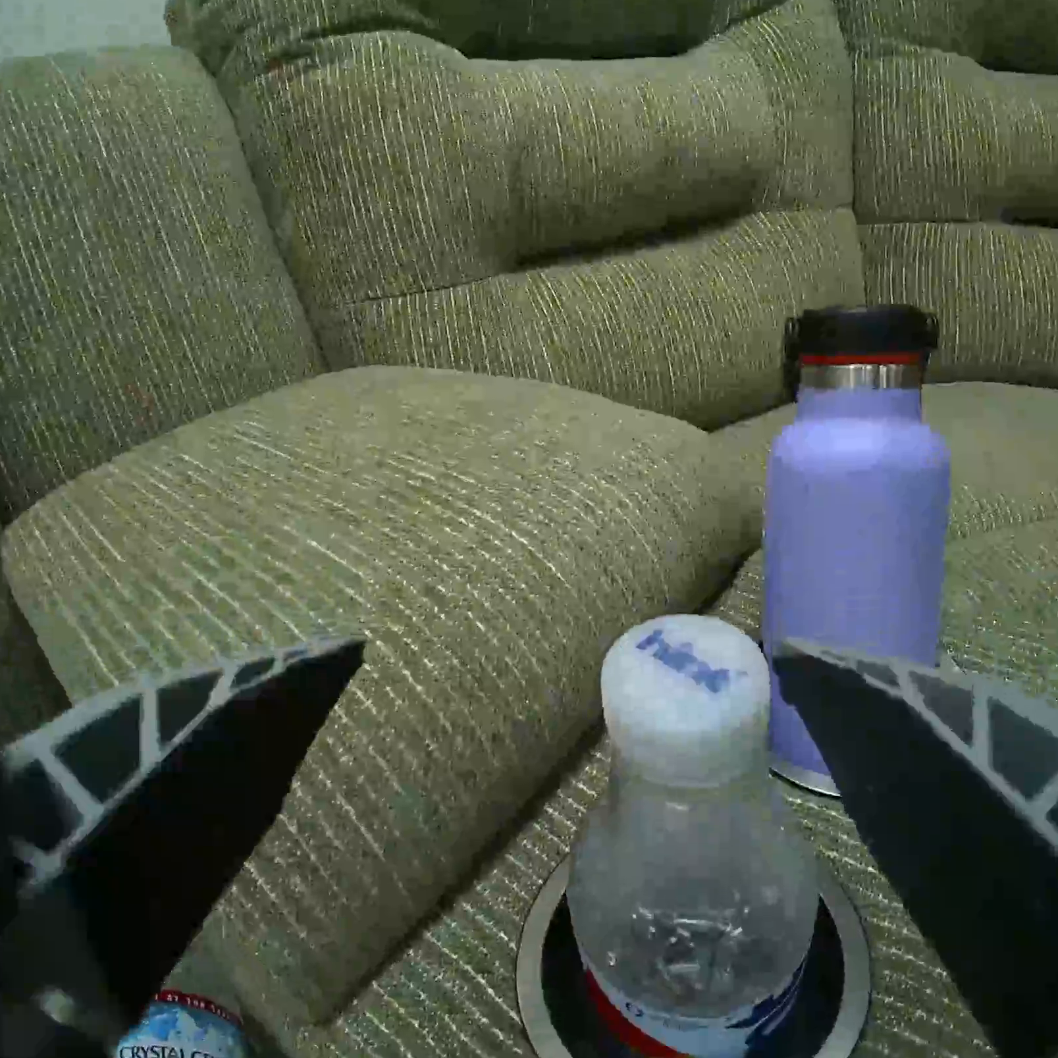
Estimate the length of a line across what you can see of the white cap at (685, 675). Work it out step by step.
Actual size ~ 3.5 cm
Edge pixels: (685, 615), (685, 786)
Size in pixels = 786 - 615 = 171 px
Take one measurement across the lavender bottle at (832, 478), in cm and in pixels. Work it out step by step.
Actual size ~ 6.7 cm
Edge pixels: (768, 474), (949, 487)
Size in pixels = sqrt((949 - 768)**2 + (487 - 474)**2) = 181 px
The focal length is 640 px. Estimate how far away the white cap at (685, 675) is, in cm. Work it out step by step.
Distance = focal length * actual size / size in pixels = 640 * 3.5 / 171 = 13.1 cm
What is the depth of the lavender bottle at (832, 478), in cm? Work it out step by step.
Distance = focal length * actual size / size in pixels = 640 * 6.7 / 181 = 23.7 cm
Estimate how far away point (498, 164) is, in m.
0.554
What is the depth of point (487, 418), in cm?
34.5
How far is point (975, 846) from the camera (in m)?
0.066
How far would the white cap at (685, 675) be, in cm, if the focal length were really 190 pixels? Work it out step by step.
Distance = focal length * actual size / size in pixels = 190 * 3.5 / 171 = 3.9 cm
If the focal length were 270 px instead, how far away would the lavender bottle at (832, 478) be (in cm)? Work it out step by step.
Distance = focal length * actual size / size in pixels = 270 * 6.7 / 181 = 10.0 cm
